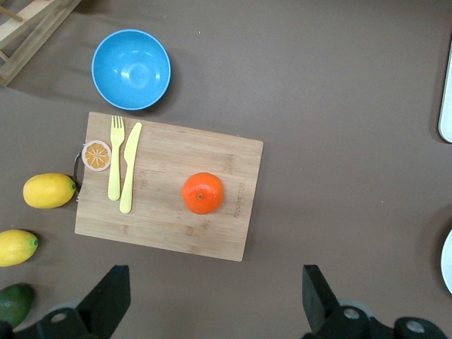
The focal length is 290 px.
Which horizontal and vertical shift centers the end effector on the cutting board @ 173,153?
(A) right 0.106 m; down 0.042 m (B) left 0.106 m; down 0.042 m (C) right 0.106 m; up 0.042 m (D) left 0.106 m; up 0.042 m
D
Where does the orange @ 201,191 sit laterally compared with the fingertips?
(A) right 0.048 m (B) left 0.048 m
B
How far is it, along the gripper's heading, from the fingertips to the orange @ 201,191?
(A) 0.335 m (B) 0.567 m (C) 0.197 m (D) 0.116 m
A
